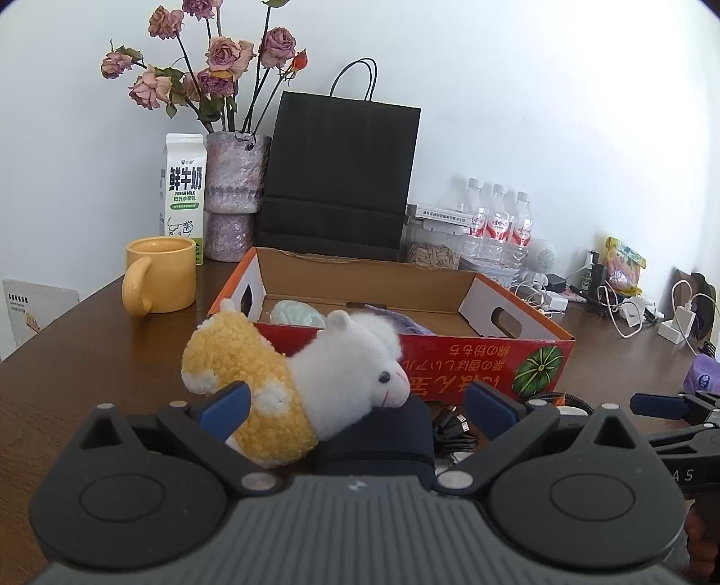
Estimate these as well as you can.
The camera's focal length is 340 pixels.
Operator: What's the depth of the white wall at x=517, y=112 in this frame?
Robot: 0.629m
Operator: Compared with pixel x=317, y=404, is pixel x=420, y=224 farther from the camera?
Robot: yes
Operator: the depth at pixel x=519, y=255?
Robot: 0.699m
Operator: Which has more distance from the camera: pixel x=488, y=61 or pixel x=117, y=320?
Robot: pixel x=488, y=61
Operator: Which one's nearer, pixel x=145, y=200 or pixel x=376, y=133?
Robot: pixel x=376, y=133
